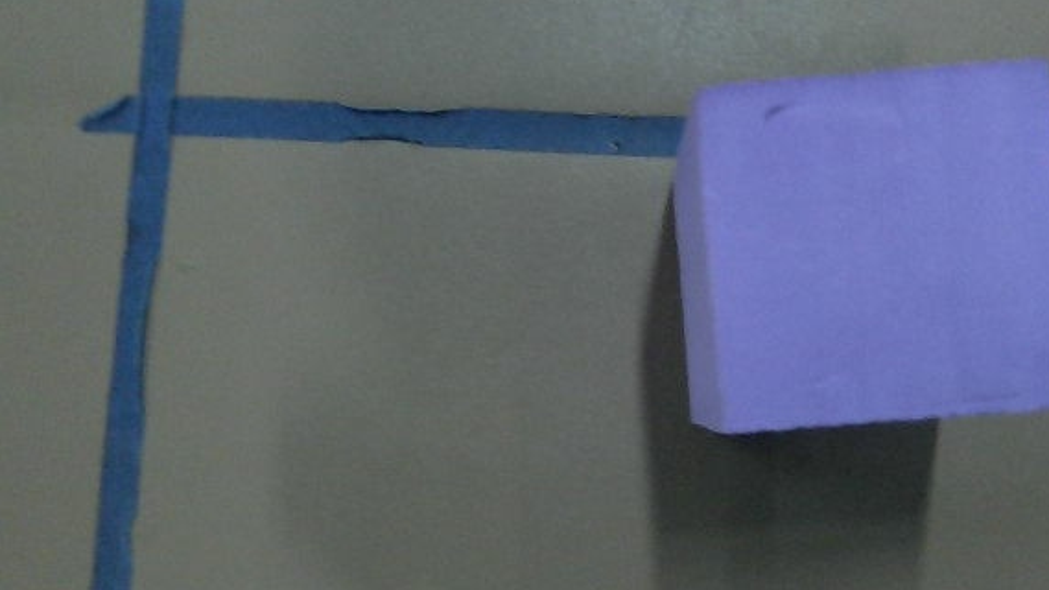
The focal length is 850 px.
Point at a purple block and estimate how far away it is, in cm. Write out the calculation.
Location: (872, 229)
Opposite edges: (859, 74), (886, 420)
Span in the image = √((886 − 859)² + (420 − 74)²) = 347 px
Real span ≈ 5.8 cm
Depth = focal length × real span / span in the image = 850 × 5.8 / 347 = 14.2 cm
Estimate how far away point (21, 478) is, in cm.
20.4
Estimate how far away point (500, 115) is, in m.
0.204
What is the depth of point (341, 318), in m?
0.204
